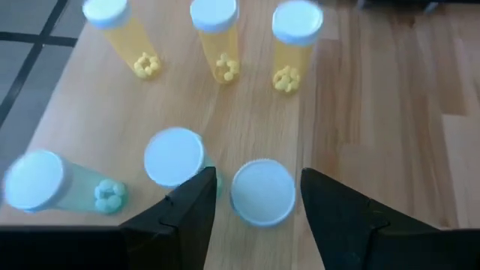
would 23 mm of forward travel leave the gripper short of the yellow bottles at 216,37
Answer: Yes
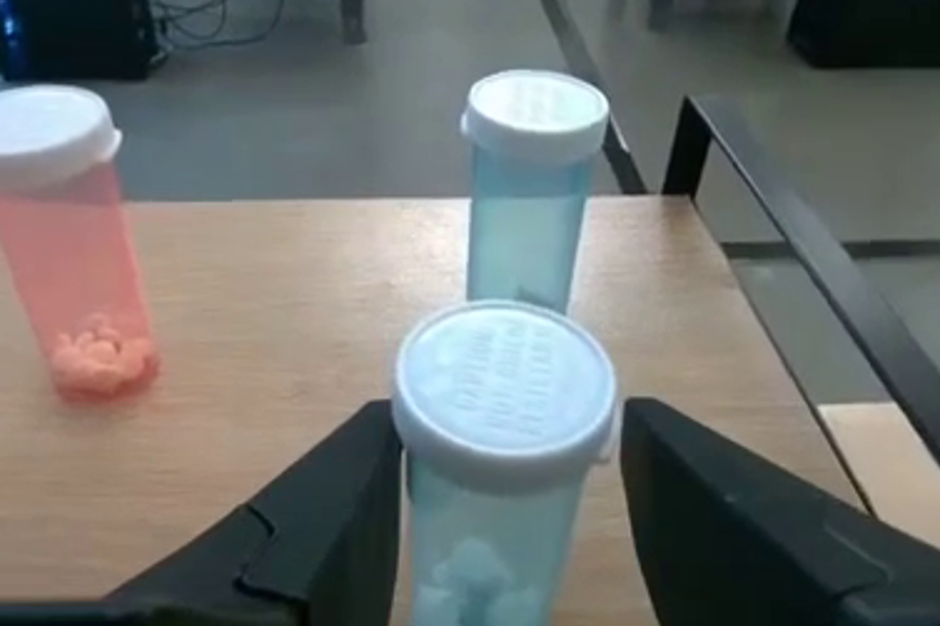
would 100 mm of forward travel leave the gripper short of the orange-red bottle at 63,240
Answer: No
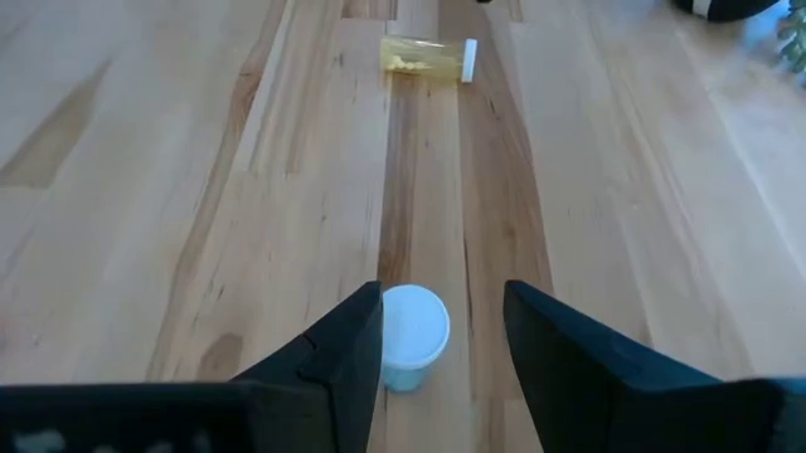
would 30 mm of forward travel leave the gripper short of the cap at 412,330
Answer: No
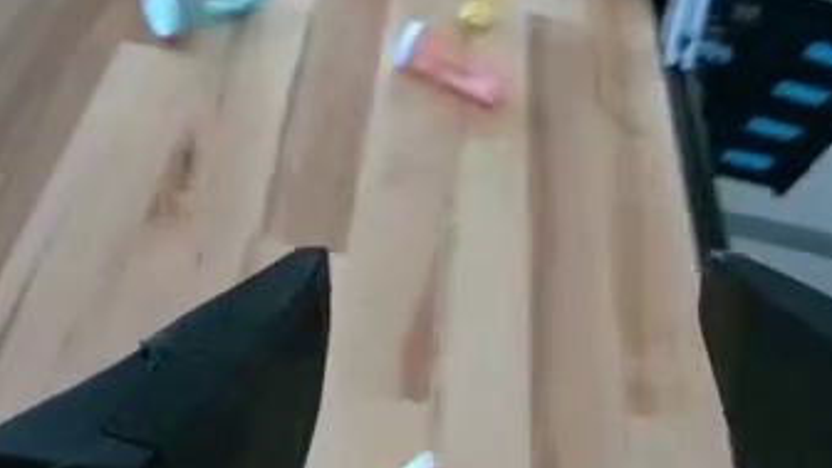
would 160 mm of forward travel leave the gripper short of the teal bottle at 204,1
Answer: Yes
